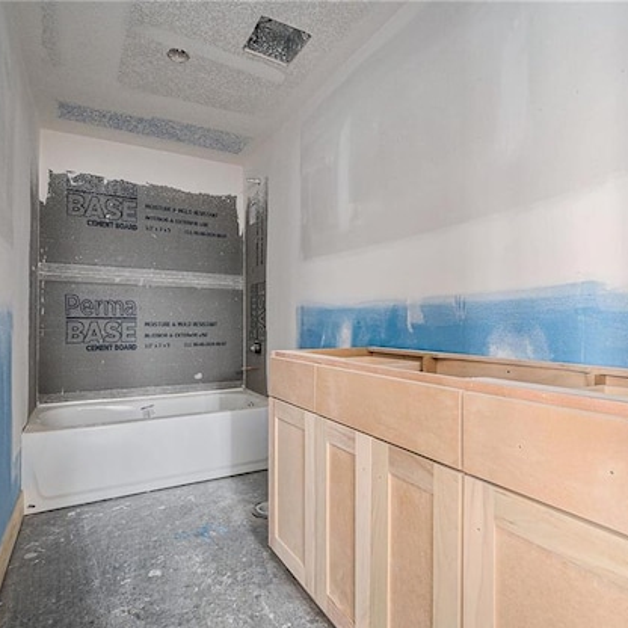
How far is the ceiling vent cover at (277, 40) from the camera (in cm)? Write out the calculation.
Edges: (252, 29), (303, 49)
Actual size ≈ 28.1 cm
Size in pixels = √((303 − 252)² + (49 − 29)²) = 55 px
Focal length ≈ 410 px
Depth = focal length × actual size / size in pixels = 410 × 28.1 / 55 = 209.5 cm
